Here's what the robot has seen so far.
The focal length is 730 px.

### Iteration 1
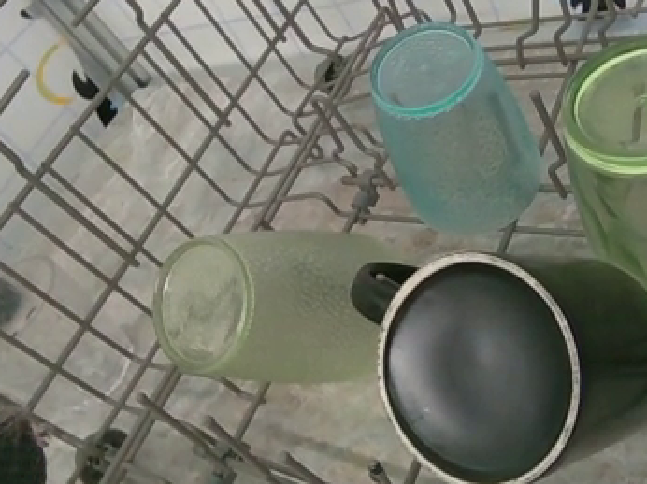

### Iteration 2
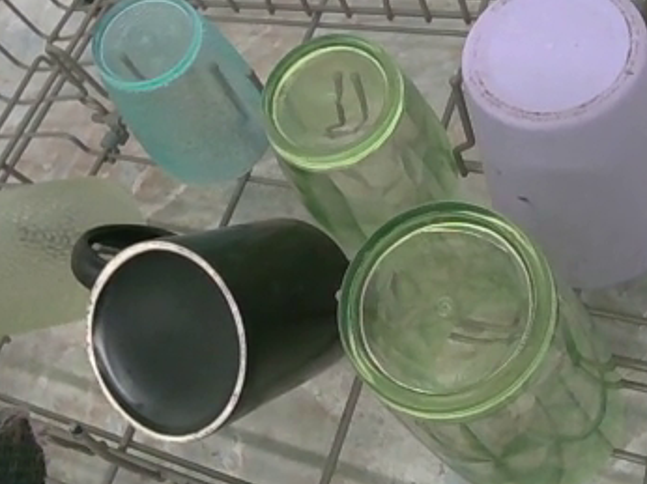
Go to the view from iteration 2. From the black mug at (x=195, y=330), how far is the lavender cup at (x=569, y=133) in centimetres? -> 16
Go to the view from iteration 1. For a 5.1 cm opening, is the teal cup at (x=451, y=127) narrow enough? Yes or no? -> No.
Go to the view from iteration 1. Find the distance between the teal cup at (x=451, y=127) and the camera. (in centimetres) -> 33
